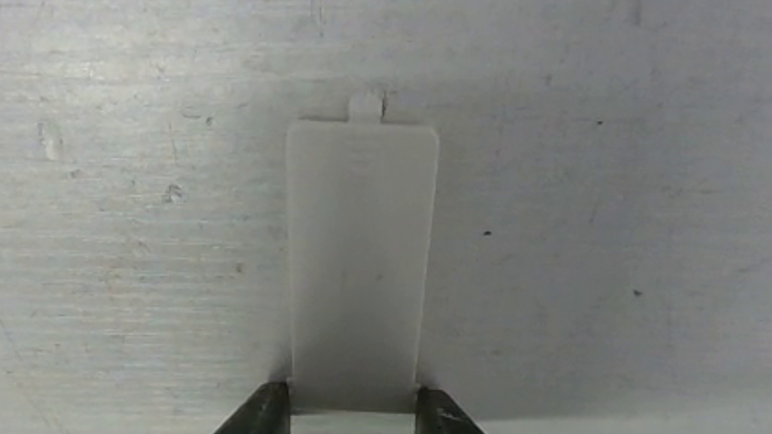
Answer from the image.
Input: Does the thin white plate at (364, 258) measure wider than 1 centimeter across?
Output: Yep.
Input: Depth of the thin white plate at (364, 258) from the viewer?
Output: Approximately 128 millimeters.
